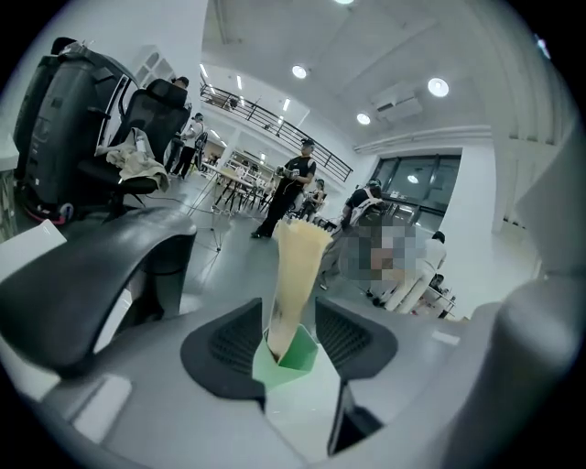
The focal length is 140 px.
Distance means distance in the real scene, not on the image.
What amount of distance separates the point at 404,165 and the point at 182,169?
22.621 feet

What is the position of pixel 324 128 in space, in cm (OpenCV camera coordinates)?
(155.5, -473.2, 530.6)

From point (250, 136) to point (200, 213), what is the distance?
178.91 inches

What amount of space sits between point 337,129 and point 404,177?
3.668 metres

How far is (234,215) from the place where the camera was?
2409 millimetres

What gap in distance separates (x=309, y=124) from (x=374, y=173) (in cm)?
363.8

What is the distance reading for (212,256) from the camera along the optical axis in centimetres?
109.9

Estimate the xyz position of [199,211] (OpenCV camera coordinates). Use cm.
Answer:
(-128.7, -30.8, 173.8)

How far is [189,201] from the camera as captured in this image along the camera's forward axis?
1.882 metres

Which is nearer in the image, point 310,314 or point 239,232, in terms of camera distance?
point 310,314

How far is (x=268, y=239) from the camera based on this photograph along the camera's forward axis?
7.376 feet

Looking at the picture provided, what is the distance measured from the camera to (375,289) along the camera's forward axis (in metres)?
2.009

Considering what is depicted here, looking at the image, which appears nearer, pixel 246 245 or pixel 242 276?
pixel 242 276

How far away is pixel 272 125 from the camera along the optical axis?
191.65 inches

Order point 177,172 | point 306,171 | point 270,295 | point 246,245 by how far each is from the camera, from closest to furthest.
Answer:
point 270,295, point 246,245, point 306,171, point 177,172

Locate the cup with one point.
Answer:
(296,354)

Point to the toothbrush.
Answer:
(296, 265)

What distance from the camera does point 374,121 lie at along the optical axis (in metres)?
3.985

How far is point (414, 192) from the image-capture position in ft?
11.034
